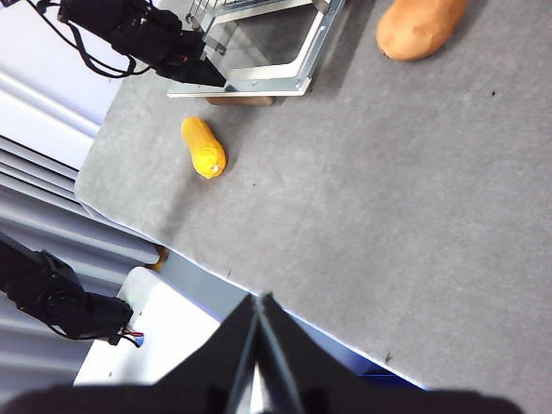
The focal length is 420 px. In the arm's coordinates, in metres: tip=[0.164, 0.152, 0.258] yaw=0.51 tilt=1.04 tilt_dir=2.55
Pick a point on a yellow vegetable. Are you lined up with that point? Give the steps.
Yellow vegetable: at (208, 153)
Going straight down, the gripper lands at: (467, 394)
Error right in the picture ≈ -0.247 m
Error up in the picture ≈ 0.309 m
Picture right, in the arm's axes = (cos(yaw), sin(yaw)) = (cos(0.51), sin(0.51)) = (0.873, 0.488)
Picture up, in the arm's axes = (-sin(yaw), cos(yaw)) = (-0.488, 0.873)
Move = error right · picture right + error up · picture up = -0.247 · (0.873, 0.488) + 0.309 · (-0.488, 0.873) = (-0.366, 0.149) m
Target = tip + move = (0.164, 0.152) + (-0.366, 0.149) = (-0.202, 0.301) m
Length of the move = √((-0.366)² + 0.149²) = 0.395 m
Lined up (within 0.02 m)? 0.395 ≥ 0.02, so no
